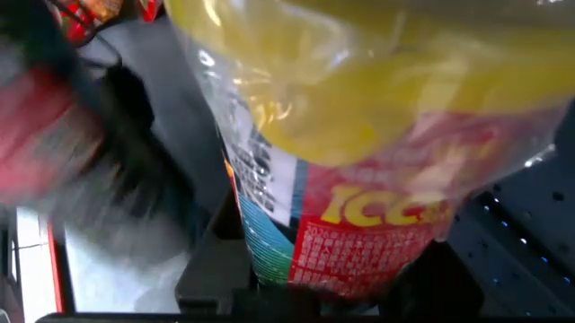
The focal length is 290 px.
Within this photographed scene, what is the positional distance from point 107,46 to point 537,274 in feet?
1.870

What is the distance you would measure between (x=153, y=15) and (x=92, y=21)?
0.093 meters

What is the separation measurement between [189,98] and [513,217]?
35.3cm

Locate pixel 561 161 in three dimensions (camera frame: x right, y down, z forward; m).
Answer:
(0.163, 0.000, 0.172)

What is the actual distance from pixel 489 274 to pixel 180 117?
345 millimetres

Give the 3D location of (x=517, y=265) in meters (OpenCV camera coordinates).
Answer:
(0.159, 0.072, 0.199)

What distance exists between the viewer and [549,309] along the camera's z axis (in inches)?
7.63

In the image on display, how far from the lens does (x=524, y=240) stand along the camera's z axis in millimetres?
200

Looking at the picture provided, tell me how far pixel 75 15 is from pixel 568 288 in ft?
2.111

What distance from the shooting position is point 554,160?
174 millimetres

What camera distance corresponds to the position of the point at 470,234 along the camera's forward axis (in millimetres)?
222

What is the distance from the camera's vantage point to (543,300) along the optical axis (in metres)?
0.193

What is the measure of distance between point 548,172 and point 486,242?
65 mm

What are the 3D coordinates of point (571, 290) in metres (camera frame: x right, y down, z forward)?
(0.182, 0.083, 0.185)

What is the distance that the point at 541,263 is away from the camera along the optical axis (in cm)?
19.4

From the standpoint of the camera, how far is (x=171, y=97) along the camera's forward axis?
37.6 centimetres

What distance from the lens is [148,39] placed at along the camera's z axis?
1.496ft

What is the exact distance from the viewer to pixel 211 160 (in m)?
0.317
